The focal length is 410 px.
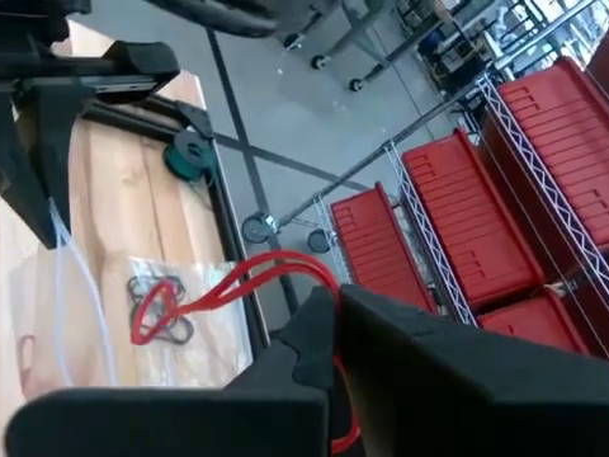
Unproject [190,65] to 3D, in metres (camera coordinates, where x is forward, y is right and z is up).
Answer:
(2.088, -0.583, 0.835)

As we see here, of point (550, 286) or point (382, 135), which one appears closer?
point (550, 286)

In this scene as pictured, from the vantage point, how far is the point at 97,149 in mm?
511

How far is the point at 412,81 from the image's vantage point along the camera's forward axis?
4.77 m

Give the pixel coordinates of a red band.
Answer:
(208, 295)

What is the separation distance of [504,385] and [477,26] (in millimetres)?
4515

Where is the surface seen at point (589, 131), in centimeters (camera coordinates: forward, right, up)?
(107.1, 73.3, 25.0)

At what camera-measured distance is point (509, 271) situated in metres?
1.13

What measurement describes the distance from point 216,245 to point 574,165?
94.3 centimetres

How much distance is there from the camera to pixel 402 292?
1.36 metres

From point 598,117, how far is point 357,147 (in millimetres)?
2110

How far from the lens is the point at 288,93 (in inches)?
108.12

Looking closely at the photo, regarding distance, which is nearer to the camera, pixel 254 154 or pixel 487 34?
pixel 254 154

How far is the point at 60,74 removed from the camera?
206mm

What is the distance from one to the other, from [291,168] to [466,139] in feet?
3.74

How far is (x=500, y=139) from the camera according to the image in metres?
1.21

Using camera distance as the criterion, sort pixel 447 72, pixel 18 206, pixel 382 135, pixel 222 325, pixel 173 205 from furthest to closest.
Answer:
1. pixel 447 72
2. pixel 382 135
3. pixel 173 205
4. pixel 222 325
5. pixel 18 206

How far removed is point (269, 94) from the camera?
2.54 meters
